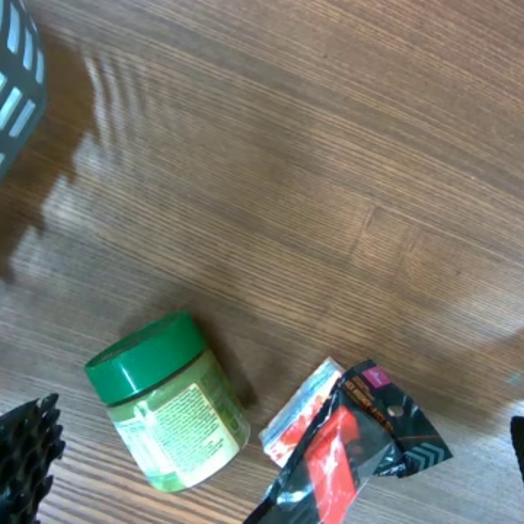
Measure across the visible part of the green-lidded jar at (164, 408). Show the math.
Physical size: about 6.2 cm
Edges: (120, 433), (225, 375)
Size in the image = sqrt((225 - 120)^2 + (433 - 375)^2) = 120 px
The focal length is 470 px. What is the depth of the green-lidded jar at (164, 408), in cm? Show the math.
Distance from the camera = focal length * physical size / size in the image = 470 * 6.2 / 120 = 24.3 cm
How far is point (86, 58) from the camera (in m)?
0.289
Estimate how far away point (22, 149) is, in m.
0.287
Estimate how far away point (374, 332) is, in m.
0.330
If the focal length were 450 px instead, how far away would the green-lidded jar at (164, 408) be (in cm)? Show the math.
Distance from the camera = focal length * physical size / size in the image = 450 * 6.2 / 120 = 23.2 cm
